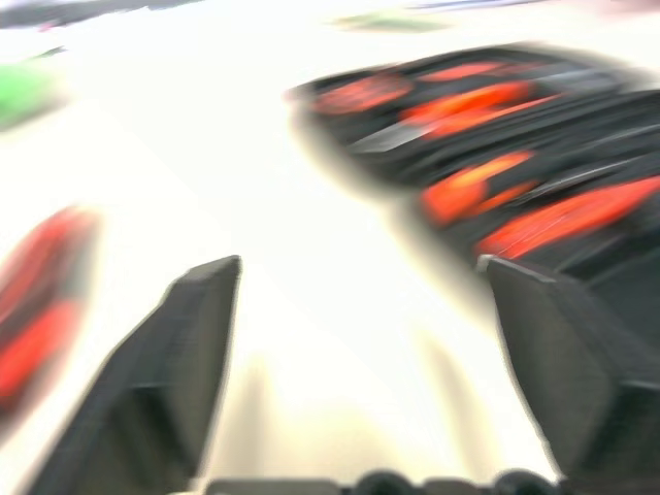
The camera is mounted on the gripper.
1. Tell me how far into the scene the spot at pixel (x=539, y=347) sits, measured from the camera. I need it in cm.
Approximately 7.7 cm
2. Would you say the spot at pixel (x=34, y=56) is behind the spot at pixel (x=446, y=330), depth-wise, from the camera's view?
Yes
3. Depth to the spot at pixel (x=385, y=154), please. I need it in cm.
Approximately 21.9 cm
